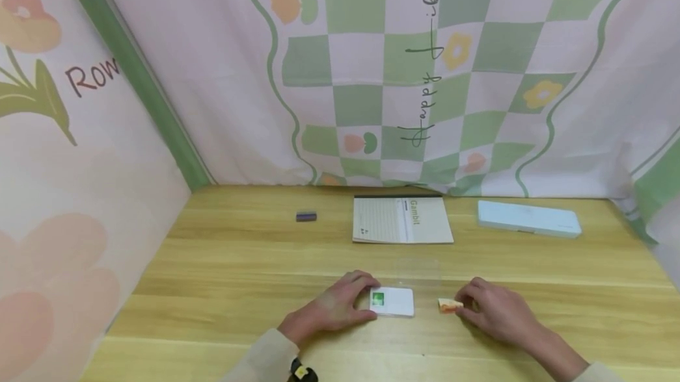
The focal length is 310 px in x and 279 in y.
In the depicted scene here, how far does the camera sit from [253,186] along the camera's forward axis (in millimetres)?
823

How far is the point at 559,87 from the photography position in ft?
1.684

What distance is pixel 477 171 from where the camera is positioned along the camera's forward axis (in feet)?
2.220

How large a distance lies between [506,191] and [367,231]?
0.345 m

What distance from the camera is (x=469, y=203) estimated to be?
70.8 cm

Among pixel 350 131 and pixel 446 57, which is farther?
pixel 350 131

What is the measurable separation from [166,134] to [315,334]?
1.748 feet

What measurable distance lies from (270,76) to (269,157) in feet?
0.792

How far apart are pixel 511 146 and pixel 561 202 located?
20.3 centimetres

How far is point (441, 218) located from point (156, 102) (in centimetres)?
64.2

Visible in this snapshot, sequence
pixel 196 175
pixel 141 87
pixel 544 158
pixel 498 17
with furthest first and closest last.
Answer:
1. pixel 196 175
2. pixel 544 158
3. pixel 141 87
4. pixel 498 17

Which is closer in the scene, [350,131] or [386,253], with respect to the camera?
[350,131]

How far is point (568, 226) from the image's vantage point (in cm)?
63.1

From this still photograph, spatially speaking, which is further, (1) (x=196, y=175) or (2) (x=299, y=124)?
(1) (x=196, y=175)

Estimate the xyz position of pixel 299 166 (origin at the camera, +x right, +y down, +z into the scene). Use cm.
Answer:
(-9.4, -6.3, 73.1)

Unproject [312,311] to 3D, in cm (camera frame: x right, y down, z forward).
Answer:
(-4.3, 20.9, 49.3)

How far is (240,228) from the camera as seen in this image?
717 millimetres

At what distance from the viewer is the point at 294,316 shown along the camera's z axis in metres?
0.492

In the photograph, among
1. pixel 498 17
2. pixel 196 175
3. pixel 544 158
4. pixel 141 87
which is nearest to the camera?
pixel 498 17

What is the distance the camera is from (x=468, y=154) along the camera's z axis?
0.638 m

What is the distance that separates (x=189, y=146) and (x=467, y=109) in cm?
60.8

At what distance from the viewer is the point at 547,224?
640 mm

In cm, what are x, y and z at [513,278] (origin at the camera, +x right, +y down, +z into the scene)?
(31.7, 17.9, 56.5)
